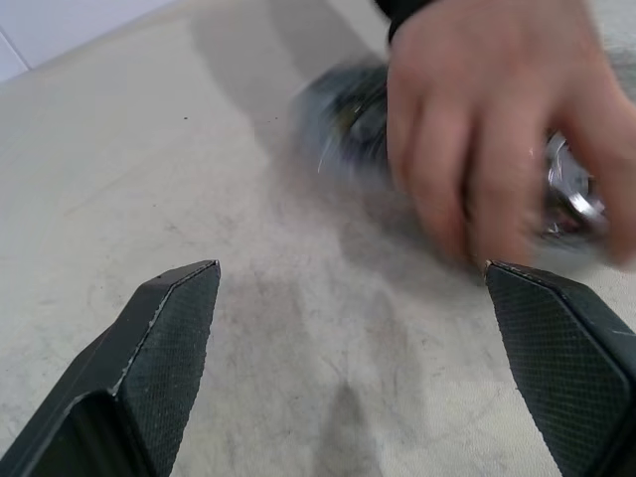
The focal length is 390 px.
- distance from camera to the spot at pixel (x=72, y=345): 21 centimeters
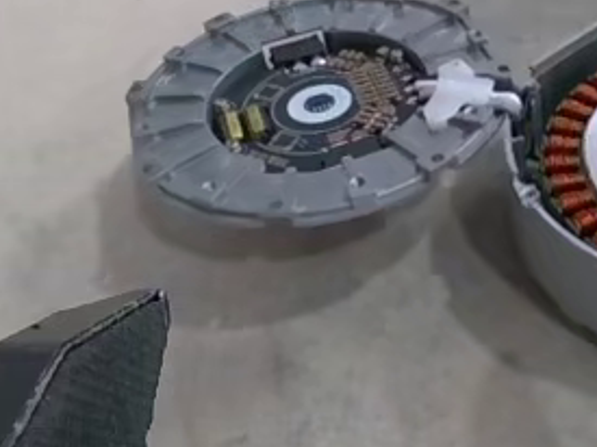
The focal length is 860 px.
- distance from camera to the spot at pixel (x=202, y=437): 19 centimeters
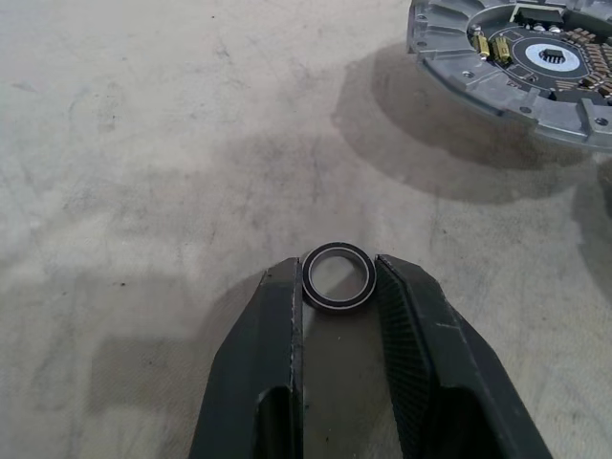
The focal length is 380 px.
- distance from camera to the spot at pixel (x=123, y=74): 16 centimeters
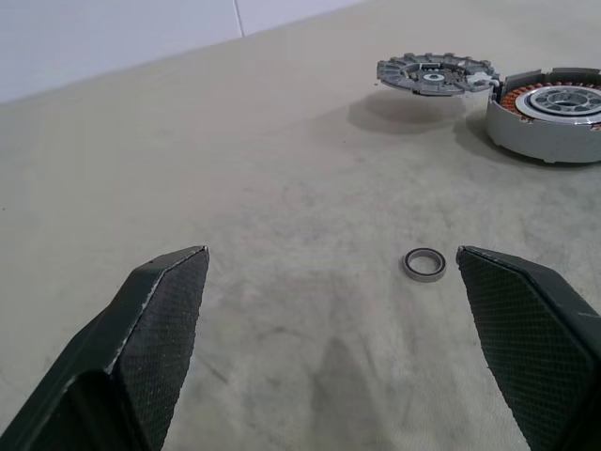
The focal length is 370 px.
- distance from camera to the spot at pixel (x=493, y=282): 8 centimeters
